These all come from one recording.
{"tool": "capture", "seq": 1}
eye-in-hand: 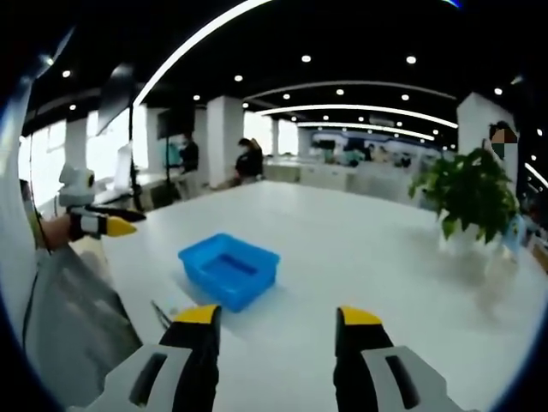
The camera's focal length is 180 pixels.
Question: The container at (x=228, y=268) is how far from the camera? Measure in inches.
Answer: 14.3

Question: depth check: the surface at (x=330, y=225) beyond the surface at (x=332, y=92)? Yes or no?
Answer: no

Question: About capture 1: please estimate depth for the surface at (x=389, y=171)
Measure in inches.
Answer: 55.0

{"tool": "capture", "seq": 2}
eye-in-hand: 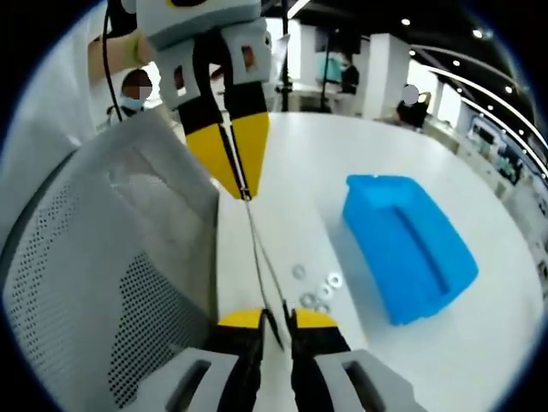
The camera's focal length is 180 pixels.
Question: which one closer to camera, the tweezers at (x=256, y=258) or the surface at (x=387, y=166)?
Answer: tweezers at (x=256, y=258)

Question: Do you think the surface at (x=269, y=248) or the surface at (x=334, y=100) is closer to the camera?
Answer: surface at (x=269, y=248)

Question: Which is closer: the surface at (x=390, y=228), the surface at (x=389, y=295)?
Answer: surface at (x=389, y=295)

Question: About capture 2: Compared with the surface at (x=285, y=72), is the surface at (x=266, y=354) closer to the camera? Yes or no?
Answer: yes

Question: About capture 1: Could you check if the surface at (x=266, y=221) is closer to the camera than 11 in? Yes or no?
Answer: no

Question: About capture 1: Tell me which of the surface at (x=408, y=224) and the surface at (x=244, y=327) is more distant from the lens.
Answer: surface at (x=408, y=224)

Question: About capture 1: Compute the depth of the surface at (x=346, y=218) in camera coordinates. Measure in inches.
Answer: 25.5

